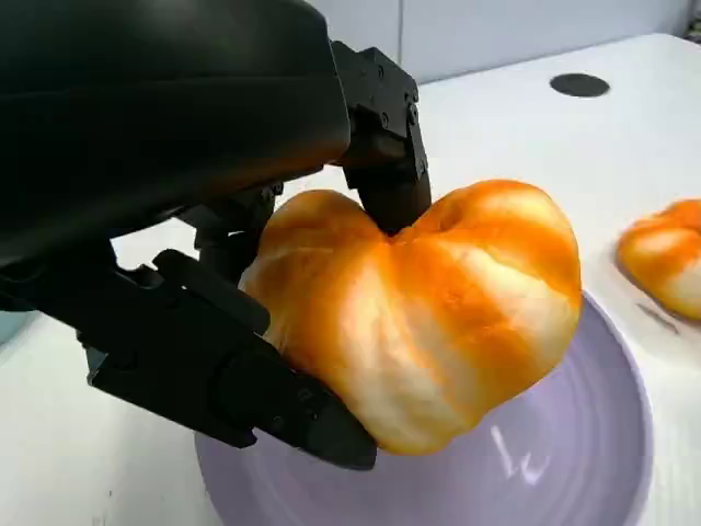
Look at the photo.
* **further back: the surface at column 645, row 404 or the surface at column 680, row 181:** The surface at column 680, row 181.
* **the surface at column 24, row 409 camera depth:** 228 mm.
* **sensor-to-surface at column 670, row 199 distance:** 313 mm.
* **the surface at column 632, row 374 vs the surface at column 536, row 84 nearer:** The surface at column 632, row 374.
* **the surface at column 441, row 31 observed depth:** 430 mm.
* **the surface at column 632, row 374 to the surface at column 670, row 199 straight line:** 190 mm.
